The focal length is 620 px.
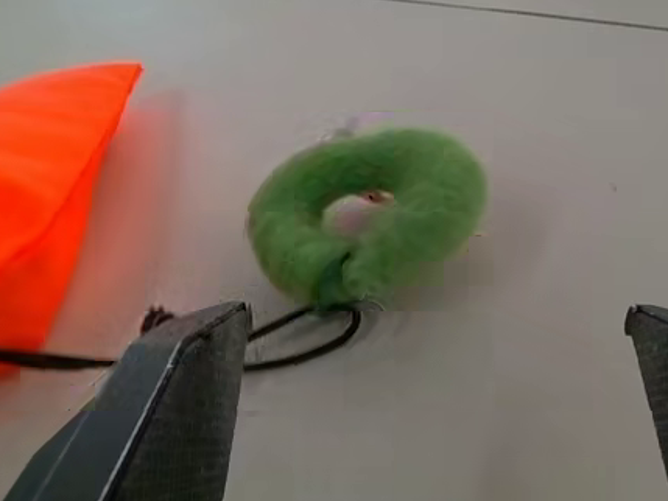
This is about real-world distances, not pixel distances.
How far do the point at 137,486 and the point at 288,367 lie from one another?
0.112 metres

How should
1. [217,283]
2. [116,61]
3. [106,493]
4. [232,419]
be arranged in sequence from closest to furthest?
[106,493], [232,419], [217,283], [116,61]

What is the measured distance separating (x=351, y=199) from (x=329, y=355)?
0.066 meters

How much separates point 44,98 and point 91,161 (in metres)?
0.049

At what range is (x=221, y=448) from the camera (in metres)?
0.086

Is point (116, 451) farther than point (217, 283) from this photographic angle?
No

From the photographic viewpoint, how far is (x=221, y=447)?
8.7 centimetres

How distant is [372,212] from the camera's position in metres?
0.206

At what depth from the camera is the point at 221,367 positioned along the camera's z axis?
8.8 centimetres

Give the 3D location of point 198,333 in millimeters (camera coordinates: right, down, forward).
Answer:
(-17, 11, 81)

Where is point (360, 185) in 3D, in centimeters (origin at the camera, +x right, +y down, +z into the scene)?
(0.9, -2.0, 19.6)

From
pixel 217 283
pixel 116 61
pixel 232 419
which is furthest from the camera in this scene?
pixel 116 61

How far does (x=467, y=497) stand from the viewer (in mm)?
113

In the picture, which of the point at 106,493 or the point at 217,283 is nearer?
the point at 106,493

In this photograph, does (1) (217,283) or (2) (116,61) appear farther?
(2) (116,61)

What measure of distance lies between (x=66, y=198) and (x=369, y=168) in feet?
0.363

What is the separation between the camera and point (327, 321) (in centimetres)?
18.1

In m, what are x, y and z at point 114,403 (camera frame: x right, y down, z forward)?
(-0.023, 0.016, 0.067)

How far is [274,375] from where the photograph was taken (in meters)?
0.172

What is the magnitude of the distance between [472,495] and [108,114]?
8.84 inches

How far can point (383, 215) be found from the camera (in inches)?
7.00

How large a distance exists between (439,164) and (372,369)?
0.063 m

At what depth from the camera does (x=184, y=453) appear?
0.072m
